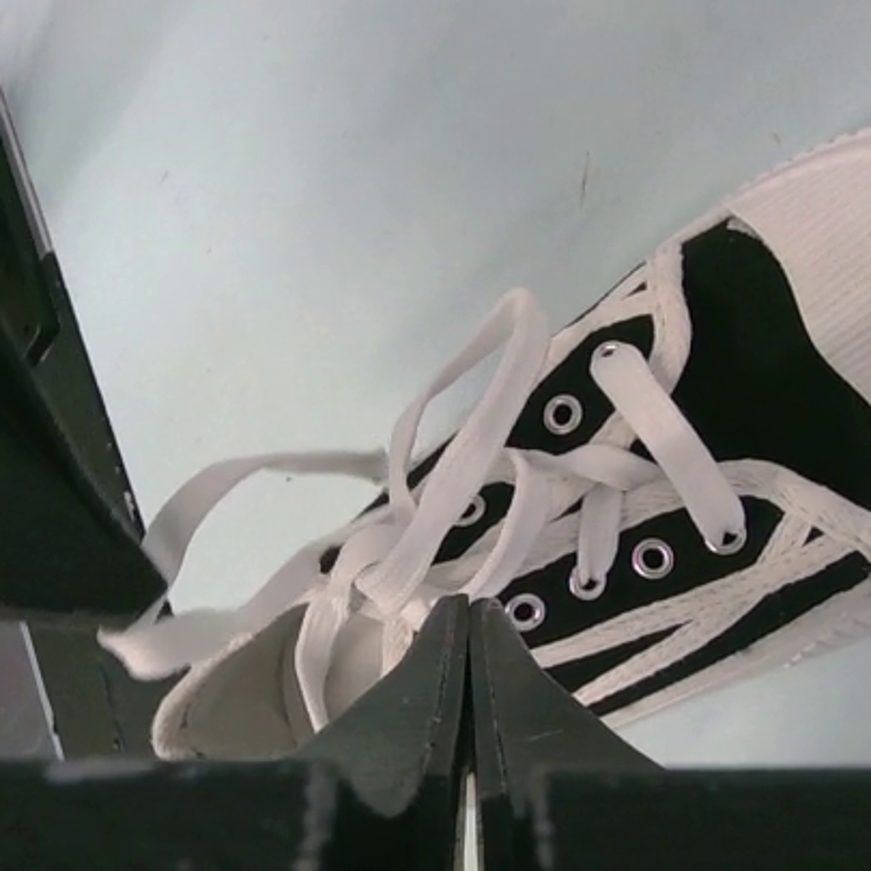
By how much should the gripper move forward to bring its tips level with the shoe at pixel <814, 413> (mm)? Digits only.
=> 40
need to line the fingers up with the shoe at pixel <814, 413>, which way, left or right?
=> right
